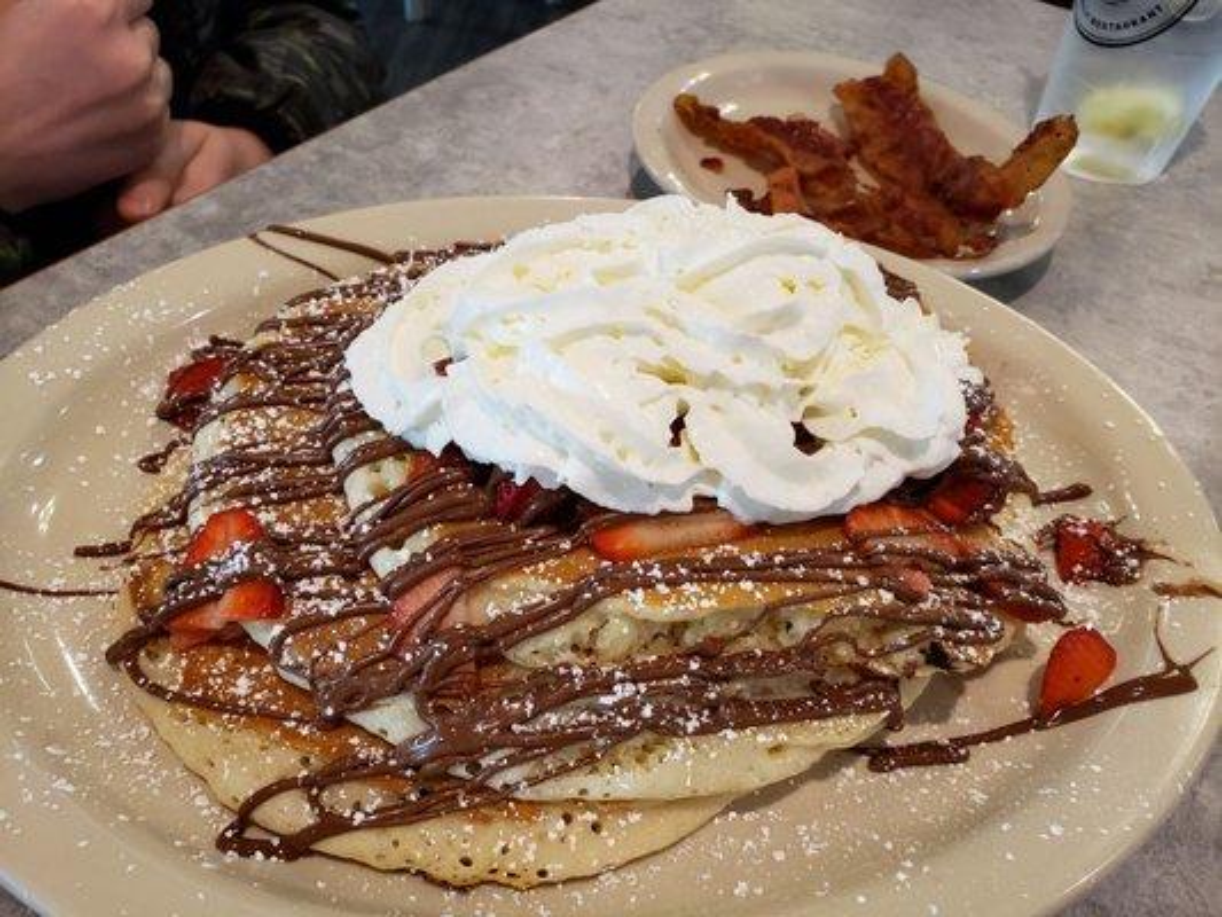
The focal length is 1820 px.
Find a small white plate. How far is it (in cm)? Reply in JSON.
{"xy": [817, 102], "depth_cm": 67.4}
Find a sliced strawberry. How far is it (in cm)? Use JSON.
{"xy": [668, 535], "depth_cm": 41.4}
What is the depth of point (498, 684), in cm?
40.8
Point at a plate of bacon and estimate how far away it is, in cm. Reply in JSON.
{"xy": [863, 157], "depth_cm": 63.6}
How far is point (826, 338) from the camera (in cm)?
42.9
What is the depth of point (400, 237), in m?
0.529
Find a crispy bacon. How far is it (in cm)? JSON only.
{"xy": [890, 161], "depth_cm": 62.4}
